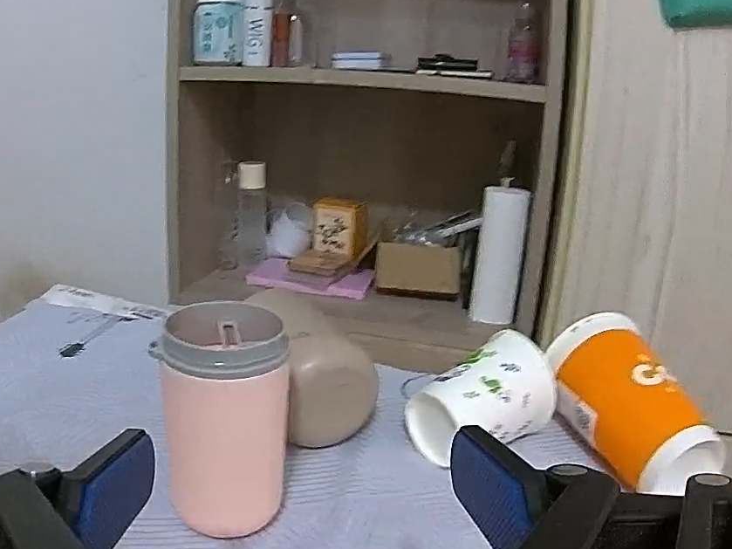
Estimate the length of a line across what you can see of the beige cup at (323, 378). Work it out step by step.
True size: about 10.2 cm
Opposite edges: (298, 297), (344, 441)
Size in the image = sqrt((344 - 298)^2 + (441 - 297)^2) = 151 px
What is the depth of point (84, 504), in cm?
10.0
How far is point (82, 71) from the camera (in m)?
1.228
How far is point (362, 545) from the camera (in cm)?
32.3
